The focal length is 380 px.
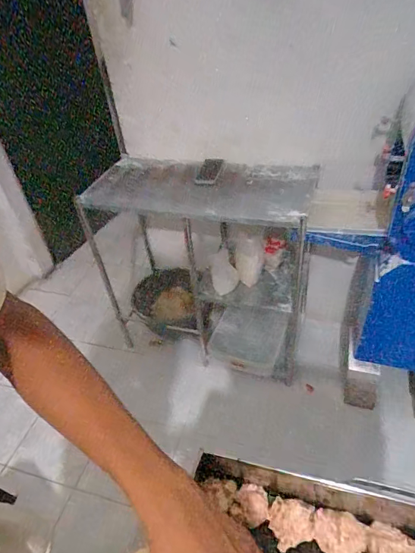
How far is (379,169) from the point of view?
1.260 metres

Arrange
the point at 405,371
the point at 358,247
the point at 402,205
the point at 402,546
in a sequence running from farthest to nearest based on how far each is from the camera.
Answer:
the point at 405,371 → the point at 358,247 → the point at 402,205 → the point at 402,546

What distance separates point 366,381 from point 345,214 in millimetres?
645

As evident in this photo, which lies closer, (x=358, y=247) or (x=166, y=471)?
(x=166, y=471)

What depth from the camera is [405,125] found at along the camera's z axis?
3.710 ft

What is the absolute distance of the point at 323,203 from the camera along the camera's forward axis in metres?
1.392

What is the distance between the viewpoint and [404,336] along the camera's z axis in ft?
4.281

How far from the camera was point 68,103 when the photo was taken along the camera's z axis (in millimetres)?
1124

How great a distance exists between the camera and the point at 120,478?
0.335 m

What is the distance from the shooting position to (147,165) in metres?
1.475

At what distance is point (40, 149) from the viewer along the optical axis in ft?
4.278

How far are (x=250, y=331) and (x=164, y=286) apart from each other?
0.479 metres

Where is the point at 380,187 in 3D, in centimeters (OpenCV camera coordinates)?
(56.4, -29.1, 124.7)

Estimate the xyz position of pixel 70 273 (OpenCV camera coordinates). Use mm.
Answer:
(-762, -15, 2132)

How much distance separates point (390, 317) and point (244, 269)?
58.3cm

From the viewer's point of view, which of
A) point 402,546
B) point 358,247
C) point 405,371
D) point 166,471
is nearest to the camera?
point 166,471

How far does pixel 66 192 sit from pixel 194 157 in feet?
1.752

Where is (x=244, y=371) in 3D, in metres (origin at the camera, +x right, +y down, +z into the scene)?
(0.159, 0.408, 1.642)

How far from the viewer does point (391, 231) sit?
1.080 m

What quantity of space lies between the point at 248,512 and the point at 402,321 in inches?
40.98

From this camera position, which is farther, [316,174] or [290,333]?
[290,333]

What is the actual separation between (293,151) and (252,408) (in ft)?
3.403

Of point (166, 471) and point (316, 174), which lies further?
point (316, 174)
